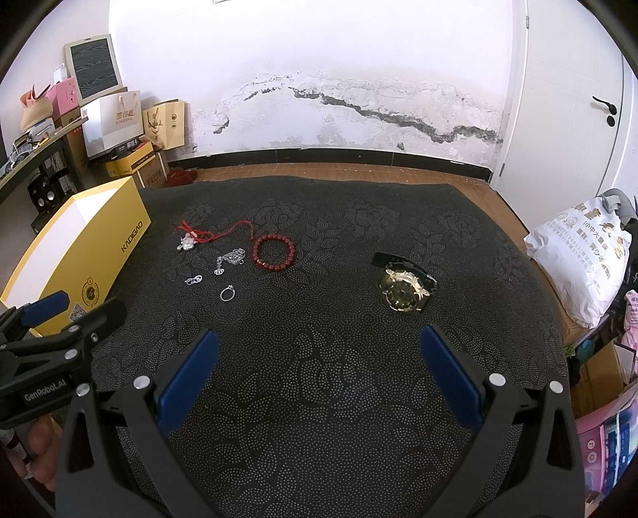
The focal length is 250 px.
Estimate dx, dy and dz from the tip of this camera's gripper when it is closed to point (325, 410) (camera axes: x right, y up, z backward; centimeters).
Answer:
(0.4, -9.8, -6.1)

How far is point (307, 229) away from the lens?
0.367 metres

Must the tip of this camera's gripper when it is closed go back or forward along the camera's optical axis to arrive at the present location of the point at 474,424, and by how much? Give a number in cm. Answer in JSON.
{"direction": "back", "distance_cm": 7.5}

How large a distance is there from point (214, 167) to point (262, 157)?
0.385m

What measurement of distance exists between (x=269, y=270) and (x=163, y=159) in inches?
62.00

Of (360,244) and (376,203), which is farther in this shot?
(376,203)

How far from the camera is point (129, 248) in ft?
1.074

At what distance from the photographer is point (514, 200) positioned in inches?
47.77

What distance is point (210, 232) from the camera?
1.210ft

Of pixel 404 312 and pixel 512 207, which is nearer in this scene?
pixel 404 312

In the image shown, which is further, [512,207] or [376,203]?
[512,207]

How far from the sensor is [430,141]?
1.403m

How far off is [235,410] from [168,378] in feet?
0.511

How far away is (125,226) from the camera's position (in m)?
0.314

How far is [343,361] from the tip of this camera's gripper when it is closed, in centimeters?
11.7

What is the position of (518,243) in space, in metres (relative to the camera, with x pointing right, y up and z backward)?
(1.100, 0.097, -1.026)

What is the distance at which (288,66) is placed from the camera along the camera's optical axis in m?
1.114

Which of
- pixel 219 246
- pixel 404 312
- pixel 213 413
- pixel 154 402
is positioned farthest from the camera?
pixel 219 246

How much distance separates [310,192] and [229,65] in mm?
1381

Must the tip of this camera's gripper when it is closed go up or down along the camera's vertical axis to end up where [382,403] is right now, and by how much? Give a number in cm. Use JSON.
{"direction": "down", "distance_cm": 9.5}

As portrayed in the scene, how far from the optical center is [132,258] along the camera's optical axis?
1.077ft

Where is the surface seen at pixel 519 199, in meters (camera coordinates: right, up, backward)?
(1.291, 0.398, -1.159)

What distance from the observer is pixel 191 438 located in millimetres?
160

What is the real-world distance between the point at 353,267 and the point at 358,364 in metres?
0.129

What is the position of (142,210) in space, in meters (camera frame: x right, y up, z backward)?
(-0.329, 0.093, -0.359)

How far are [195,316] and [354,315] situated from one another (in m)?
0.186

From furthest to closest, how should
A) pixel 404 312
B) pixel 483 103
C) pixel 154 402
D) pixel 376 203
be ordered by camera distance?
1. pixel 483 103
2. pixel 376 203
3. pixel 404 312
4. pixel 154 402
